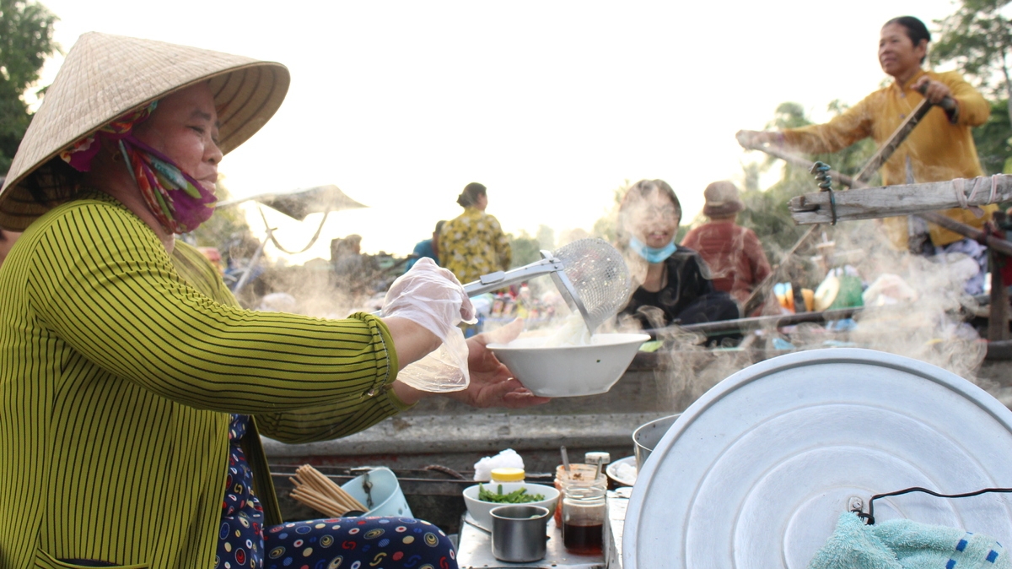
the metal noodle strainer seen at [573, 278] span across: 11 cm
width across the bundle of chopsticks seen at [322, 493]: 5 cm
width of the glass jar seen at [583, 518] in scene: 6 cm
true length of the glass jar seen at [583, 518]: 10 cm
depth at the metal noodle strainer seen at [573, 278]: 108 cm
